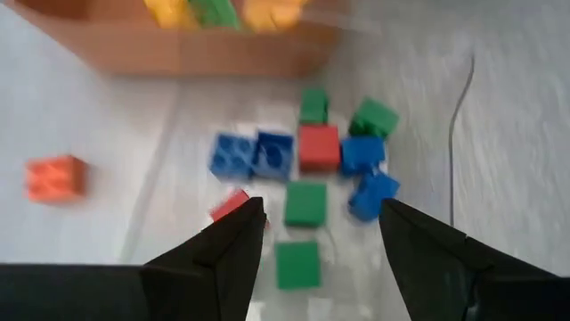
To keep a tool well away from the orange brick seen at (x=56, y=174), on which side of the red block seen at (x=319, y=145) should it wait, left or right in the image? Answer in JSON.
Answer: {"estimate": "right"}
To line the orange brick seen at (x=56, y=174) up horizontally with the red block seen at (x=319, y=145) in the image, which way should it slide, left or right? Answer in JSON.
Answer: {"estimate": "right"}
